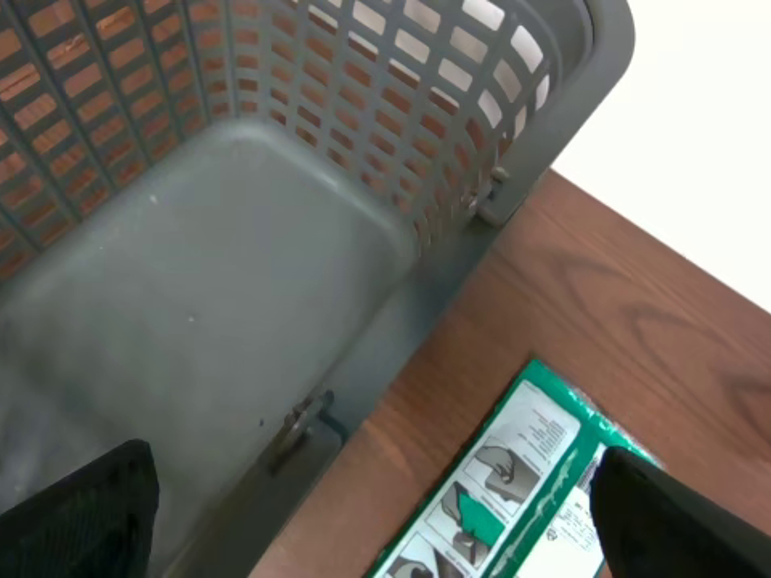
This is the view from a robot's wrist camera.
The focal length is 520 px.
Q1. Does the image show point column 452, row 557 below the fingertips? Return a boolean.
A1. True.

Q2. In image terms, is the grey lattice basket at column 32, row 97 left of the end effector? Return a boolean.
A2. True

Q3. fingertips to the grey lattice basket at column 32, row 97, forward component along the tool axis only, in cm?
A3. Around 26.4 cm forward.

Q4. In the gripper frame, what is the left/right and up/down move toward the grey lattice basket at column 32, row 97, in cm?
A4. The gripper should go 21.1 cm left and 3.9 cm up.

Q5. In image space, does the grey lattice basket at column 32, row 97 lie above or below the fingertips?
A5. The grey lattice basket at column 32, row 97 appears above the fingertips in the picture.

